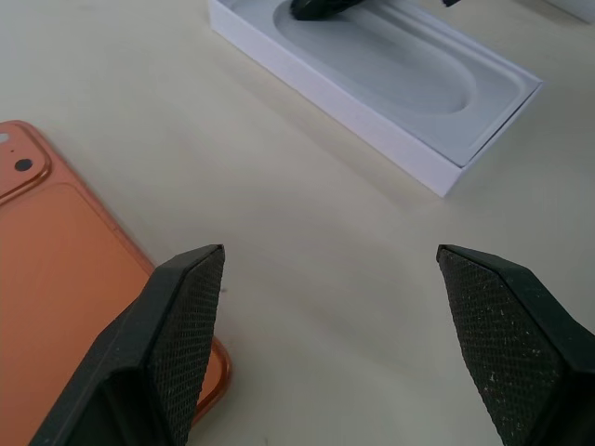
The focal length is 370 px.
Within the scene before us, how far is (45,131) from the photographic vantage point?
0.188 meters

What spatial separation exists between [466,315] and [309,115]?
0.146 metres

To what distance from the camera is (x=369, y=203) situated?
18.0 centimetres

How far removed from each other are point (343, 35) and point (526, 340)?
0.216 m

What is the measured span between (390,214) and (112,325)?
0.139m

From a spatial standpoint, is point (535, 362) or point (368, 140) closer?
point (535, 362)

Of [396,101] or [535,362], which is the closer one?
[535,362]

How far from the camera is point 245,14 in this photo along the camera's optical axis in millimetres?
218

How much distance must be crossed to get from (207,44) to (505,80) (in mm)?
180

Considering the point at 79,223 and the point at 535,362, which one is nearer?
the point at 535,362

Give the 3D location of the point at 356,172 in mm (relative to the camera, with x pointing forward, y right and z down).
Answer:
(188, 30, -27)

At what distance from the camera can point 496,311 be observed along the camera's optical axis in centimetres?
7.5

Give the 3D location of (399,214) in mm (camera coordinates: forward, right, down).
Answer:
(178, 49, -5)

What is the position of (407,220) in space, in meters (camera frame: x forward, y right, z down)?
(0.176, 0.053, -0.002)

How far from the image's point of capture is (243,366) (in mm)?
134

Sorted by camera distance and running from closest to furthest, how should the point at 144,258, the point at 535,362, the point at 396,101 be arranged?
the point at 535,362, the point at 144,258, the point at 396,101

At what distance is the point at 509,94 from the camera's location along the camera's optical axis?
20.4 cm

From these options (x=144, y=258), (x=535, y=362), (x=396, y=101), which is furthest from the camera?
(x=396, y=101)

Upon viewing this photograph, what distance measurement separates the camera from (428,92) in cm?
21.6

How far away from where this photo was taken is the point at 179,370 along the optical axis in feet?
0.223

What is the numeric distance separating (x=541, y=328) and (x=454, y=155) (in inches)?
5.11

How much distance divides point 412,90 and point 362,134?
0.163ft

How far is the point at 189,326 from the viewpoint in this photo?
2.89 inches
